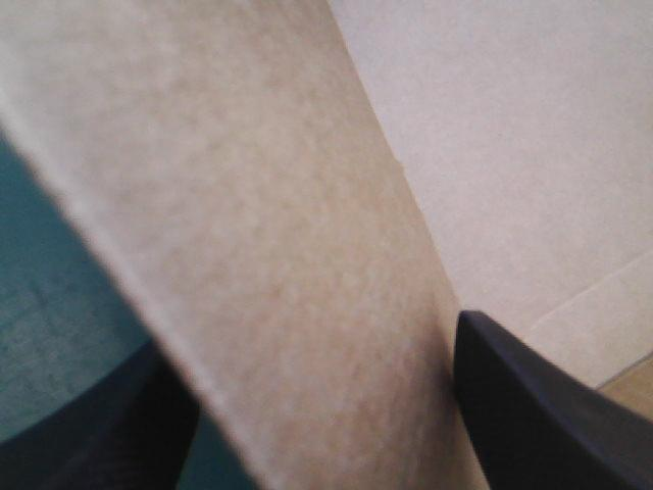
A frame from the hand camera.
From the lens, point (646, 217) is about 183 millimetres away.
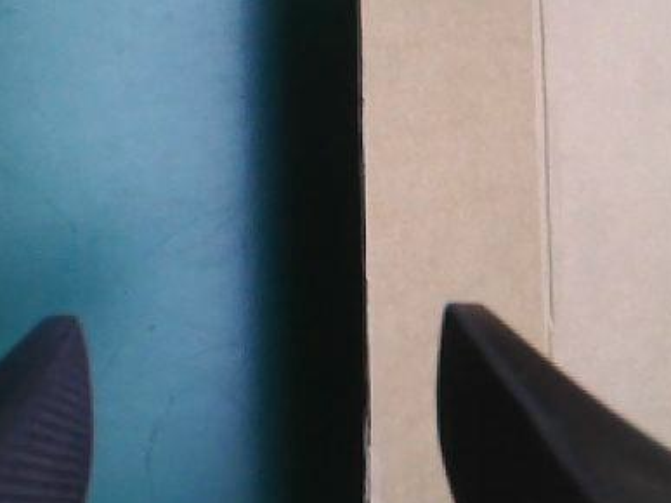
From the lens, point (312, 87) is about 254 millimetres away.
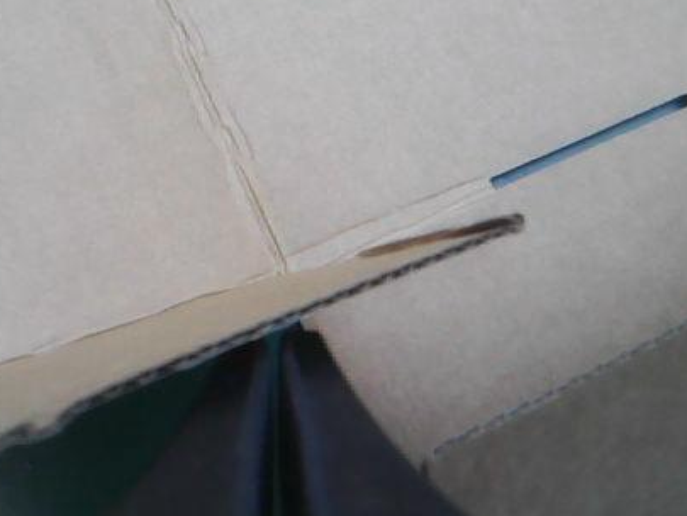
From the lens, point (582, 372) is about 220 millimetres away.
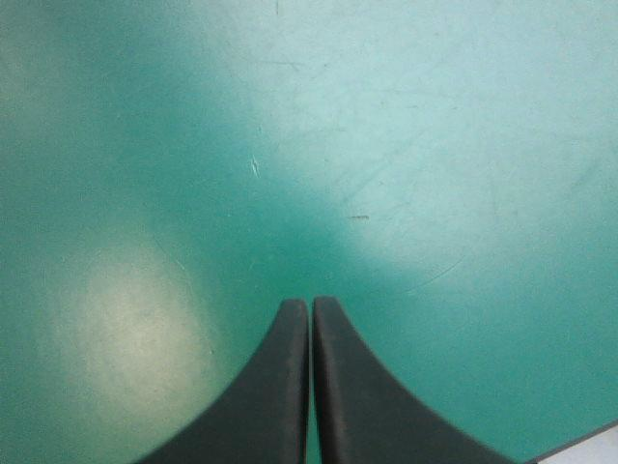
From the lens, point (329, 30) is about 212 millimetres away.
